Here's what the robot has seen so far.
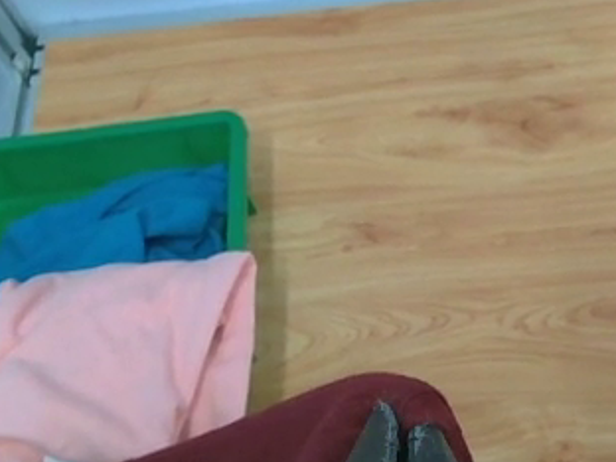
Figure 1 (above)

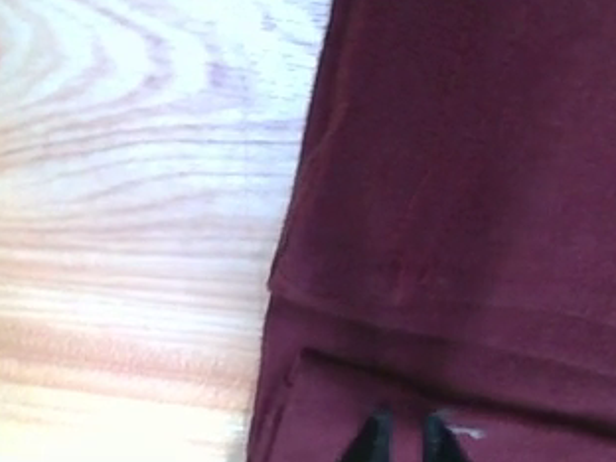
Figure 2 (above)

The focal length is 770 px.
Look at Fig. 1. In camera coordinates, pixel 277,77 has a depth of 702 mm.
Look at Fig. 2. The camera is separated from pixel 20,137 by 135 mm.
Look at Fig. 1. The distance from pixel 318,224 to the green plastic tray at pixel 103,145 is 174 mm.
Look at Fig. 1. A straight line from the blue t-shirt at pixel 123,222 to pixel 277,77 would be 201 mm long.
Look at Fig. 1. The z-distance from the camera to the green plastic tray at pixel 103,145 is 626 mm.
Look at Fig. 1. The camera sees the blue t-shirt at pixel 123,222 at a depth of 590 mm.
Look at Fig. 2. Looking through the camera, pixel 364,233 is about 121 mm away.
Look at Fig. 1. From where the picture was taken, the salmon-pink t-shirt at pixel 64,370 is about 490 mm away.
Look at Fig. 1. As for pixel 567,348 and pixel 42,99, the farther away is pixel 42,99.
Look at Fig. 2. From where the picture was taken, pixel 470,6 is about 100 mm away.
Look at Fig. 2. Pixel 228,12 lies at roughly 116 mm from the camera.
